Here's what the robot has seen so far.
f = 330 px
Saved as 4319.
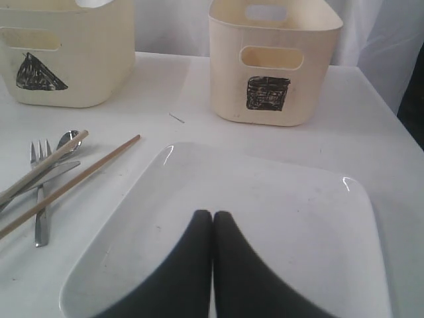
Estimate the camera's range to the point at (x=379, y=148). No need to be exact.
It's 41 centimeters away.
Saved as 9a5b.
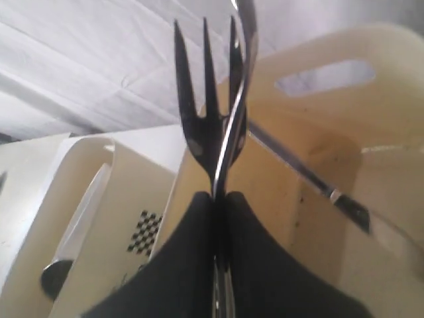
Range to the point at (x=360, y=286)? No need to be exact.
Roughly 28 centimeters from the viewpoint.
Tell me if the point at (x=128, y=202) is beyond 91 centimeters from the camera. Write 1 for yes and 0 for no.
0
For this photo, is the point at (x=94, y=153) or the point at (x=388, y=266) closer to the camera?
The nearer one is the point at (x=388, y=266).
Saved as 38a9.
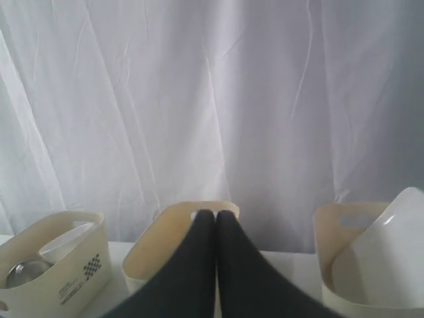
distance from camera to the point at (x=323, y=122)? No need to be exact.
I'd estimate 69 centimeters.
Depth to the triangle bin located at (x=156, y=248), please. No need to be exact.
67 centimeters or so.
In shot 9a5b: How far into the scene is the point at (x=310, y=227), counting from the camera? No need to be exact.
Approximately 34 centimeters.
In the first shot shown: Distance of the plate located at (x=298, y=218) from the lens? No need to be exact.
That's 31 centimeters.
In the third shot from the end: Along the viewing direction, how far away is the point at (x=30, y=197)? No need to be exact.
34 centimeters.
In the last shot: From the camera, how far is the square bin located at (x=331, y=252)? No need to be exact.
66 centimeters or so.
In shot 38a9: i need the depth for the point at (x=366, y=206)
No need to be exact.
Around 65 centimeters.
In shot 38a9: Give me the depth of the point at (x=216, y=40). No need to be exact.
That's 67 centimeters.
